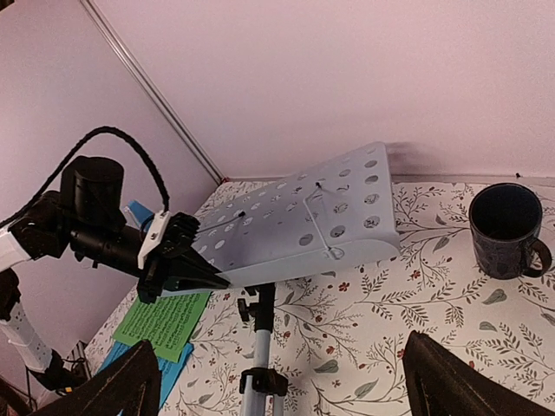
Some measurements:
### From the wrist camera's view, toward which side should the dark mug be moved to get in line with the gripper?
left

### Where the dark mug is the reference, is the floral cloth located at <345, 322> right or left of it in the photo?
left

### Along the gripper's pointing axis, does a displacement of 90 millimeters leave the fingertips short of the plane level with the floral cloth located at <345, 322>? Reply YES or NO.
YES

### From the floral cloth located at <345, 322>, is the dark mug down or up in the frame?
up

